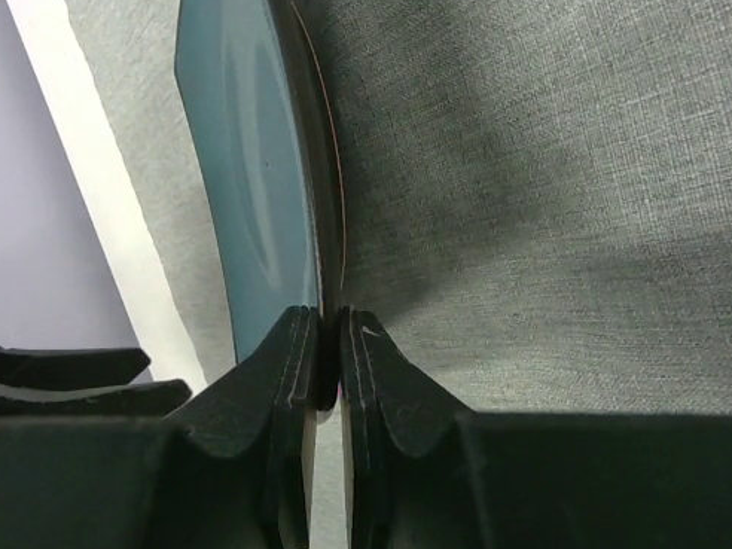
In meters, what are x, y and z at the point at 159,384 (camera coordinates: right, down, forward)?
(-0.111, 0.059, 0.313)

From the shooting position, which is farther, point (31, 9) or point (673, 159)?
point (31, 9)

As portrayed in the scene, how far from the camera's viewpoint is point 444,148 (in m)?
0.185

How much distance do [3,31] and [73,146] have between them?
15.4cm

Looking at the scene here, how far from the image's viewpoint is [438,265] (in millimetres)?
204

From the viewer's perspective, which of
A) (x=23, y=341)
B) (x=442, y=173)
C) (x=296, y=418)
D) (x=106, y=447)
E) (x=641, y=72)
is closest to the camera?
(x=106, y=447)

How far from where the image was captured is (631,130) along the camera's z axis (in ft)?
0.458

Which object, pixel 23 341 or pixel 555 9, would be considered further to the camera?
pixel 23 341

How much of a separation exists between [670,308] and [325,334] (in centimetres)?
8.5

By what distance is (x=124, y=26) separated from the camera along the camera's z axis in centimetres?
34.1

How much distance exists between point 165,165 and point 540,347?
26.7cm

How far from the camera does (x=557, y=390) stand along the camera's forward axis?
182 millimetres

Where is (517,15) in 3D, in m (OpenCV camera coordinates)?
(0.040, -0.068, 0.151)

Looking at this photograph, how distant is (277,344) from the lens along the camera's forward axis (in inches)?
4.60

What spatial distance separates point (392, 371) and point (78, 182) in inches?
20.41

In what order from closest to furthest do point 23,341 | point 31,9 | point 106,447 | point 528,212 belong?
point 106,447
point 528,212
point 31,9
point 23,341

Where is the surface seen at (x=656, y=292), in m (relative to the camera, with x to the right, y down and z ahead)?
(0.072, 0.004, 0.148)

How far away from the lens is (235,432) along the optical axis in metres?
0.074

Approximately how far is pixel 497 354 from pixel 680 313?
2.49 inches

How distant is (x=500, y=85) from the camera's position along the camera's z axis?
0.161 meters

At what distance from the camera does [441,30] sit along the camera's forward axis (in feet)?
0.558

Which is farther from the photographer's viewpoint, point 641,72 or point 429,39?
point 429,39

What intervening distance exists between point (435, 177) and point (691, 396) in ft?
0.309
